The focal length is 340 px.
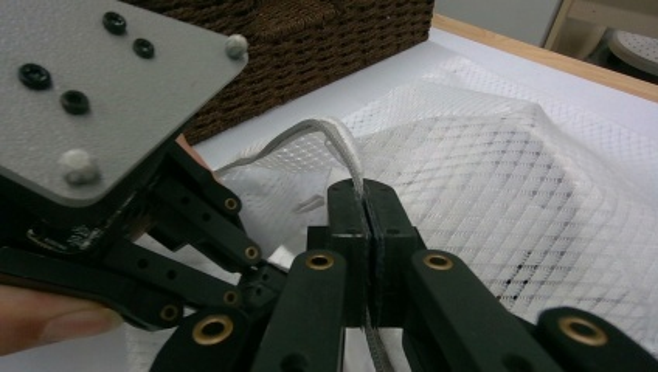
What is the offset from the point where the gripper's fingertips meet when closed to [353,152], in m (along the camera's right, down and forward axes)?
(0.001, -0.020, 0.023)

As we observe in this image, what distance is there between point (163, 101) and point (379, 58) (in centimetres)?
33.9

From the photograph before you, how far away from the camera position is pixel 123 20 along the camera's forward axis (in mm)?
64

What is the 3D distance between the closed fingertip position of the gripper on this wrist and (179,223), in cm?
7.1

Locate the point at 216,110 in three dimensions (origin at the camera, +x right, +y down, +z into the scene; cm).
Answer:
(-9.2, -6.2, 27.8)

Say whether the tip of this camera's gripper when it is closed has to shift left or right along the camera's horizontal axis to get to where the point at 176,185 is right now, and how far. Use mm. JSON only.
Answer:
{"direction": "left", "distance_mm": 61}

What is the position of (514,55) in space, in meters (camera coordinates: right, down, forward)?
(0.206, -0.145, 0.372)

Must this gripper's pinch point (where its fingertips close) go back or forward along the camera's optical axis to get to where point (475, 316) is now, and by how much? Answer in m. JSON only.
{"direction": "back", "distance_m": 0.043}

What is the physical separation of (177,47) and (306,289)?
60mm

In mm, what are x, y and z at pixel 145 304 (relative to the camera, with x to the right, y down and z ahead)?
(-48, 31, 87)

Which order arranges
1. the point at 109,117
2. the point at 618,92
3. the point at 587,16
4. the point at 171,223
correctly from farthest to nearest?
the point at 587,16, the point at 618,92, the point at 171,223, the point at 109,117

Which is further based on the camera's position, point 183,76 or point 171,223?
point 171,223

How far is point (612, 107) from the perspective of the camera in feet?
0.976

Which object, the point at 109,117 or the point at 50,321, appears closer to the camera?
the point at 109,117

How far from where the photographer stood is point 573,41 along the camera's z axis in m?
1.306

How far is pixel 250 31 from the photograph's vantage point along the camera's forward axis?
259mm

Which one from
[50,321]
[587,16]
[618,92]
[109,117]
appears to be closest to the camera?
[109,117]

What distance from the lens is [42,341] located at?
78 mm

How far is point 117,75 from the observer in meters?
0.060

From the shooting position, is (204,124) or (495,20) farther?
(495,20)

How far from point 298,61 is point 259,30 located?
1.93 inches

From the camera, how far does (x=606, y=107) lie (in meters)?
0.298

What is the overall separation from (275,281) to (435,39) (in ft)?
1.230

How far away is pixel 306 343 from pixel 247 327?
15mm

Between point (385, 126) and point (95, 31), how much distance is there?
0.249 meters

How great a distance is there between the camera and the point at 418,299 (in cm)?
8.3

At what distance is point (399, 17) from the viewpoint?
1.158 ft
